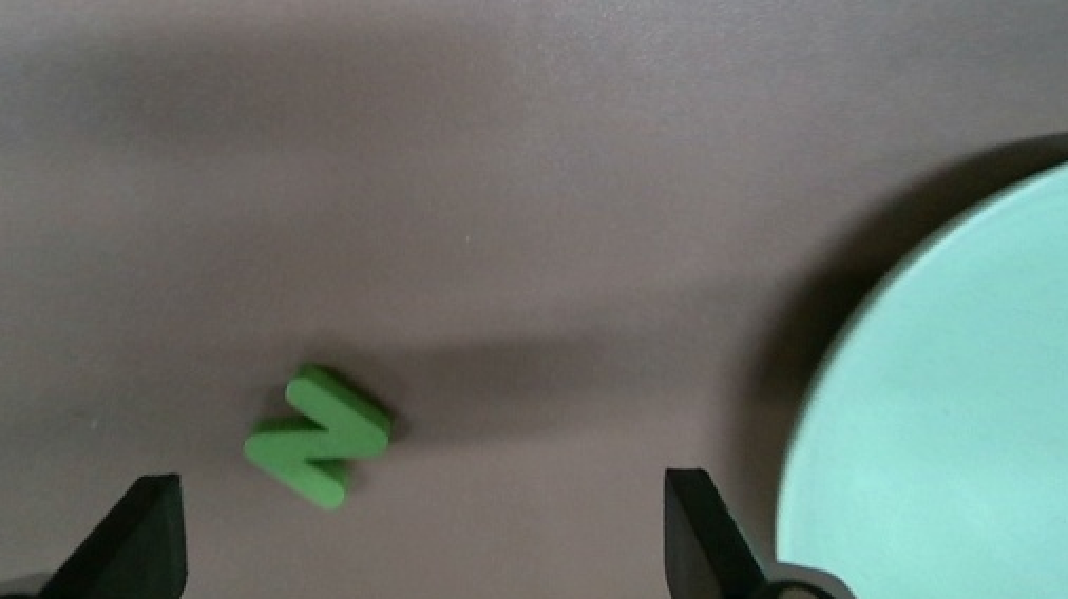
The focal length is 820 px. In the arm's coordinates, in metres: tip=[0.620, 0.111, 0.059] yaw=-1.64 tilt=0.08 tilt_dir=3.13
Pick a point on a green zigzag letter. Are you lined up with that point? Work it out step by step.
Green zigzag letter: pixel (307, 450)
Going straight down, the gripper lands at: (435, 362)
Error right in the image ≈ -0.035 m
Error up in the image ≈ -0.024 m
Image right, in the arm's axes = (cos(yaw), sin(yaw)) = (cos(-1.64), sin(-1.64)) = (-0.069, -0.998)
Image up, in the arm's axes = (-sin(yaw), cos(yaw)) = (0.998, -0.069)
Move = error right · image right + error up · image up = -0.035 · (-0.069, -0.998) + (-0.024) · (0.998, -0.069) = (-0.022, 0.037) m
Goal = tip + move = (0.620, 0.111) + (-0.022, 0.037) = (0.598, 0.148) m
Distance to move = √((-0.022)² + 0.037²) = 0.043 m
Lined up (within 0.02 m)? 0.043 ≥ 0.02, so no
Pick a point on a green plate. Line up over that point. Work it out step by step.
Green plate: pixel (967, 475)
Going straight down, the gripper lands at: (435, 362)
Error right in the image ≈ 0.152 m
Error up in the image ≈ -0.037 m
Image right, in the arm's axes = (cos(yaw), sin(yaw)) = (cos(-1.64), sin(-1.64)) = (-0.069, -0.998)
Image up, in the arm's axes = (-sin(yaw), cos(yaw)) = (0.998, -0.069)
Move = error right · image right + error up · image up = 0.152 · (-0.069, -0.998) + (-0.037) · (0.998, -0.069) = (-0.047, -0.149) m
Goal = tip + move = (0.620, 0.111) + (-0.047, -0.149) = (0.573, -0.038) m
Distance to move = √((-0.047)² + (-0.149)²) = 0.156 m
Lined up to begin with (within 0.02 m)? 0.156 ≥ 0.02, so no
